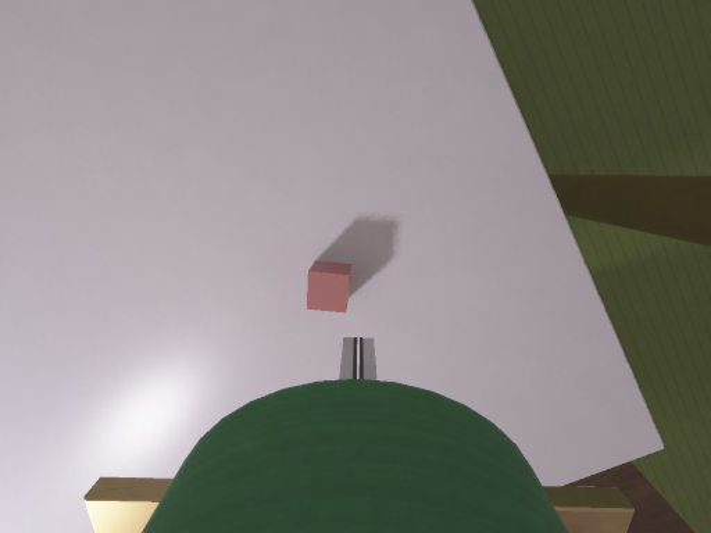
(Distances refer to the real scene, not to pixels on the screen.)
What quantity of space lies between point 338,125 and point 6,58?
261 mm

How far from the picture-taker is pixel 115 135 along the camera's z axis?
26.3 centimetres

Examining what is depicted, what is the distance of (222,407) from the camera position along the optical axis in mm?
331

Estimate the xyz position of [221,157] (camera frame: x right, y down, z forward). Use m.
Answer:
(-0.108, -0.088, 0.263)

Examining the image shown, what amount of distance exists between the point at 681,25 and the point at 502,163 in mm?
1150

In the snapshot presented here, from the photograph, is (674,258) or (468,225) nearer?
(468,225)

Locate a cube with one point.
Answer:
(328, 286)

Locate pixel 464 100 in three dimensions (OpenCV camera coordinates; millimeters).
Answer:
(81, -124, 243)

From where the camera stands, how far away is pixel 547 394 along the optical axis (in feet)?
1.01

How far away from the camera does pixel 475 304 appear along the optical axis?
288 millimetres

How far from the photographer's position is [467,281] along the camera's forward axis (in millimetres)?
282

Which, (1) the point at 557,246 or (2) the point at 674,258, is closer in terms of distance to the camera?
(1) the point at 557,246

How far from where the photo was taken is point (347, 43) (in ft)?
0.78

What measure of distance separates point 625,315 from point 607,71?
30.69 inches

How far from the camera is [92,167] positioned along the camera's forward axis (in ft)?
0.89

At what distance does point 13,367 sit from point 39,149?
0.23 metres

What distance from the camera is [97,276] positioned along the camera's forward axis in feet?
0.98

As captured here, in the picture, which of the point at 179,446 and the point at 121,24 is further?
the point at 179,446
